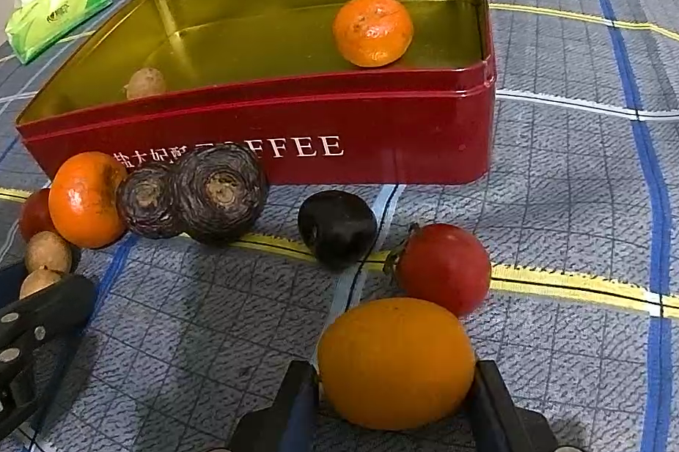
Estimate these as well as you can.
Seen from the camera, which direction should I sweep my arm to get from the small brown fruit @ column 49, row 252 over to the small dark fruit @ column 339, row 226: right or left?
right

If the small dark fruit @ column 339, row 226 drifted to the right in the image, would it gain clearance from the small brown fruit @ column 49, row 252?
yes

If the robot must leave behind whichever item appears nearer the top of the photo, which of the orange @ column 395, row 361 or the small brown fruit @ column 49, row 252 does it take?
the orange

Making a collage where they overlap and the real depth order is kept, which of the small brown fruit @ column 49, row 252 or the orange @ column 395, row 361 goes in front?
the orange

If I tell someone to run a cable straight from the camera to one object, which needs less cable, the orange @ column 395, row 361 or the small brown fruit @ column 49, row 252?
the orange

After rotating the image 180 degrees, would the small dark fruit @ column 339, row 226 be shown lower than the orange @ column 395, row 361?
yes

